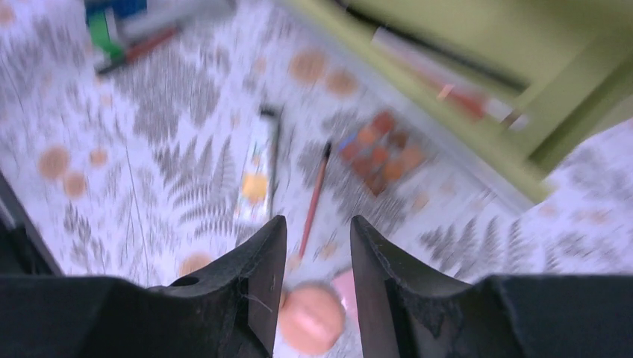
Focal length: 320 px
- Is the tube near (256, 173) left or right of the robot hand?
A: right B: left
- B
- What is the Euclidean distance from the gripper fingertips to the sponge near (310, 318)?
A: 167 mm B: 98 mm
- A
- The pencil near (315, 195) within 67 mm of the fingers' ends?
A: No B: Yes
- A
- What forward advance puts the fingertips level with the tube near (256, 173)?
A: 124 mm B: 262 mm
- A
